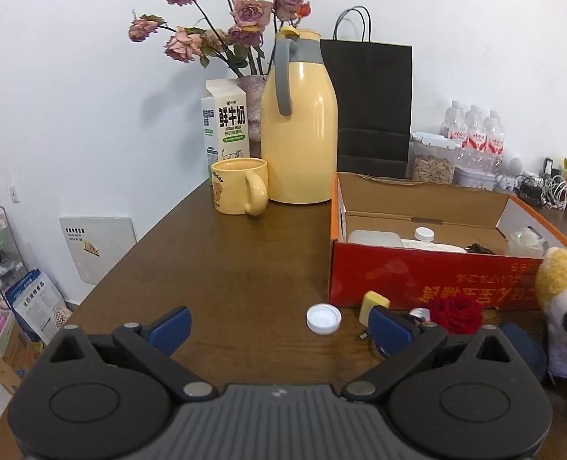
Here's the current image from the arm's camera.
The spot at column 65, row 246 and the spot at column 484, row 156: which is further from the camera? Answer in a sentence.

Of the spot at column 65, row 246 and the spot at column 484, row 156, the more remote from the camera is the spot at column 65, row 246.

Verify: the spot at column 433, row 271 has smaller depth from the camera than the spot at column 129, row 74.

yes

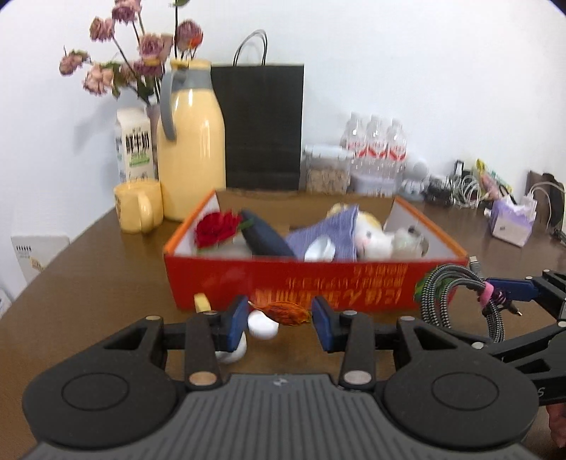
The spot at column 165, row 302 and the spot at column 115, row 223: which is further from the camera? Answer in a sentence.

Of the spot at column 165, row 302 and the spot at column 115, row 223, the more remote from the camera is the spot at column 115, row 223.

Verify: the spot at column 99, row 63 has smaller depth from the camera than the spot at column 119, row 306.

no

